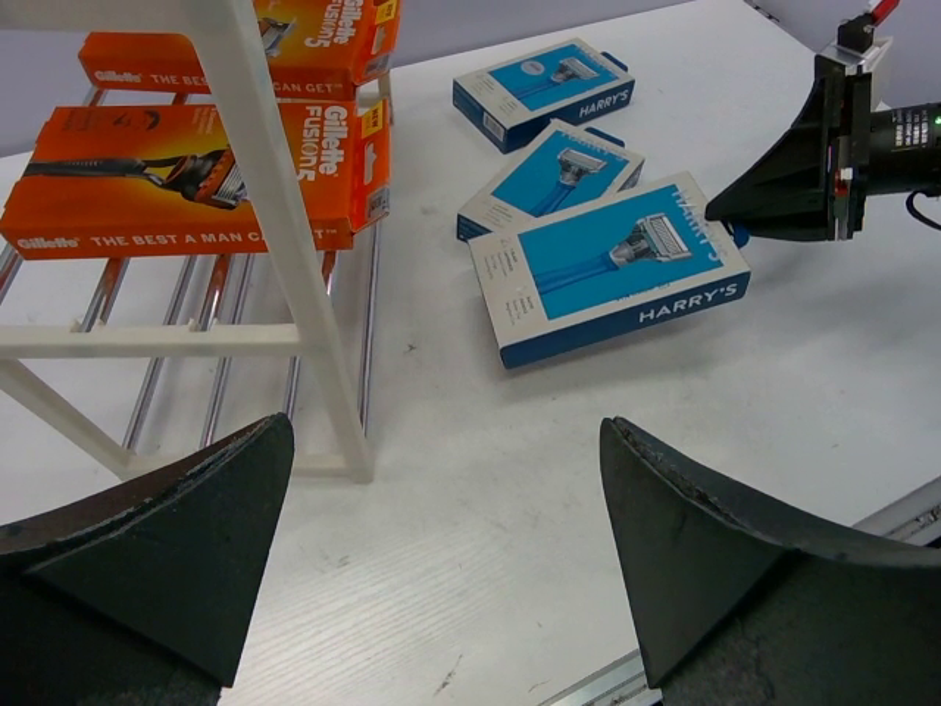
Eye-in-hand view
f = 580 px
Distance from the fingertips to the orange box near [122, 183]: 26.5 centimetres.
